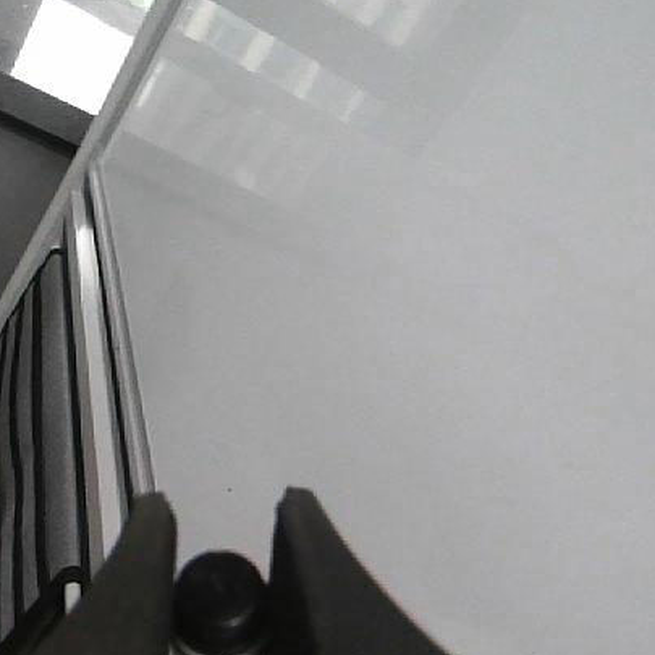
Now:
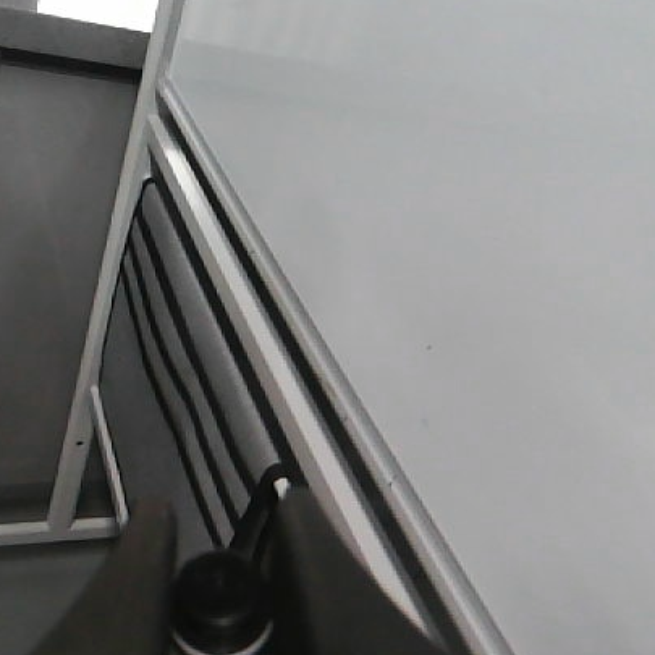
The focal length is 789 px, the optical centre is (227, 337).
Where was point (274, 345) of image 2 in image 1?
[108, 445]
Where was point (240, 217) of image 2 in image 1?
[116, 312]
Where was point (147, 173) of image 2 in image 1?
[57, 244]
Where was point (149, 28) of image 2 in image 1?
[96, 111]
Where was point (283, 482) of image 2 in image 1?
[75, 587]
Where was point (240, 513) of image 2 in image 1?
[25, 607]
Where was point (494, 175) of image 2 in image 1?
[320, 346]
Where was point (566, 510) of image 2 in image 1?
out of view
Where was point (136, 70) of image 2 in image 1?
[73, 146]
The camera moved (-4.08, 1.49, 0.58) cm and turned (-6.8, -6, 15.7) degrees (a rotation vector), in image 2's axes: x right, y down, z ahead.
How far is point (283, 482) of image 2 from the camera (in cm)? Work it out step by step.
Match in image 1: (75, 587)
Lens distortion: small
With the camera's turn undone = (75, 587) rotated by (6.8, 6, -15.7) degrees = (219, 505)
Shift in x = 219 − 283 = -64 px
Pixels from centre = 219 − 227 = -8 px
Depth = (focal length × move right − pixels from centre × move ahead) / shift = (789 × (-4.08) − (-8) × 0.58) / (-64) = (-3219.12 − (-4.64)) / (-64) = -3214.48 / (-64) = 50.2 cm
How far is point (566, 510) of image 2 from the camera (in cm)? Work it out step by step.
Match in image 1: out of view, so can't triangulate
Estimated depth ≈ 29.4 cm
